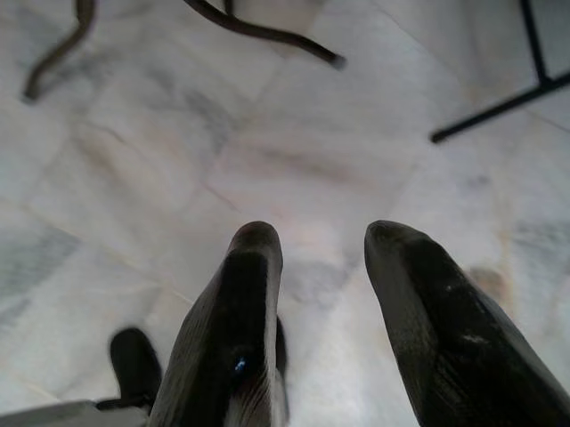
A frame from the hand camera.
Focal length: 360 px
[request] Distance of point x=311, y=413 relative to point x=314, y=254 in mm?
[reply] 267 millimetres
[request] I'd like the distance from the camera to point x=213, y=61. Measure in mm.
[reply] 755 millimetres
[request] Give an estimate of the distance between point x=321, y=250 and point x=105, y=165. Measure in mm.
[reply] 448 millimetres
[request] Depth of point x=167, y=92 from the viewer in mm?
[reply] 743 millimetres
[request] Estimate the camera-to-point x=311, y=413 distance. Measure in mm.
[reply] 605 millimetres
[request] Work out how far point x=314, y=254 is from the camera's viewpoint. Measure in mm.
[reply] 651 millimetres
